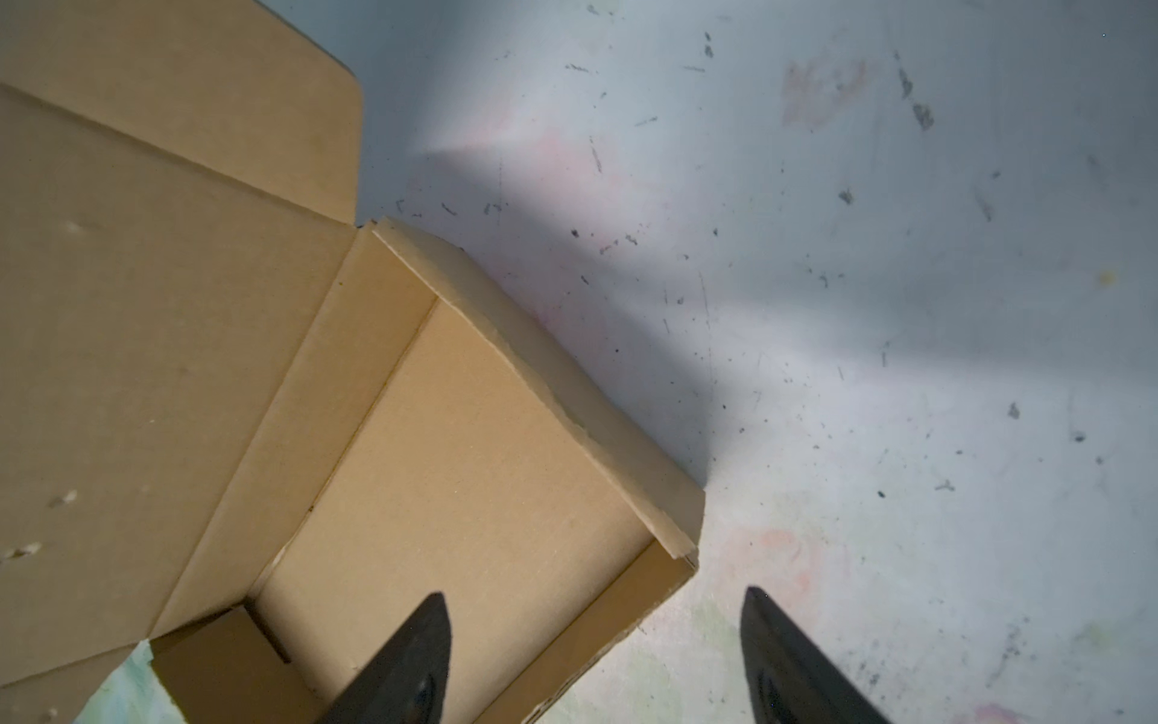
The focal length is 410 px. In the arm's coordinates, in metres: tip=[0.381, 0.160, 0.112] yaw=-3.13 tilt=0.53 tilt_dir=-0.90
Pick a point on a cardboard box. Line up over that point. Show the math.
Cardboard box: pixel (303, 431)
Where the gripper would land: (656, 486)
Gap right in the picture ≈ -0.174 m
Gap up in the picture ≈ 0.021 m
Picture right, in the arm's axes = (cos(yaw), sin(yaw)) = (cos(-3.13), sin(-3.13)) = (-1.000, -0.012)
Picture up, in the arm's axes = (-sin(yaw), cos(yaw)) = (0.012, -1.000)
Move = gap right × picture right + gap up × picture up = -0.174 × (-1.000, -0.012) + 0.021 × (0.012, -1.000) = (0.174, -0.019) m
Goal = tip + move = (0.381, 0.160) + (0.174, -0.019) = (0.555, 0.141) m
Distance to move = √(0.174² + (-0.019)²) = 0.175 m
Lined up before the move (within 0.02 m)? 0.175 ≥ 0.02, so no
